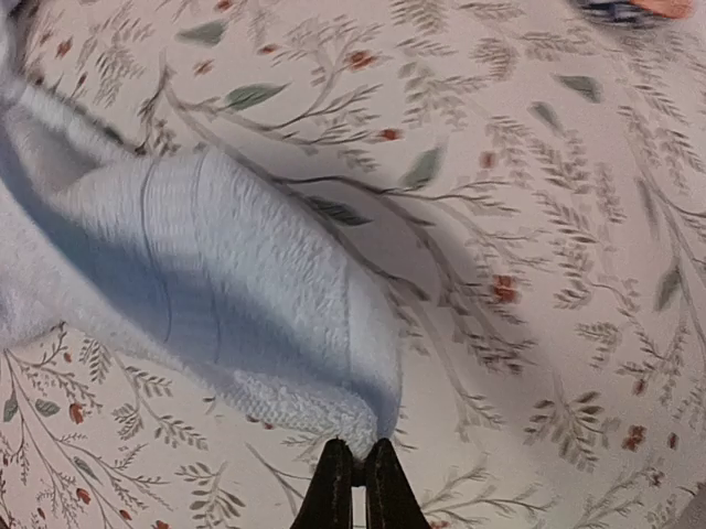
Prompt: From the camera, how far is the spot at pixel (543, 247)? No need to be exact. Reply in plain English.
Response: Roughly 17 centimetres.

Prompt: From the camera, how far is the spot at pixel (265, 13)? No need to be exact. Reply in plain English.
Response: Roughly 18 centimetres.

Prompt: From the camera, how far is the spot at pixel (68, 375)? No need to be exact. Reply in plain English.
Response: Roughly 16 centimetres.

Prompt: From the camera, how far is the spot at pixel (92, 277)? No need to be exact. Reply in plain English.
Response: Roughly 15 centimetres.

Prompt: From the camera, how far is the spot at pixel (114, 256)? No need to be exact. Reply in plain English.
Response: Roughly 16 centimetres.

Prompt: From the camera, how far is the spot at pixel (33, 195)? No need to be exact. Reply in plain English.
Response: Roughly 16 centimetres.

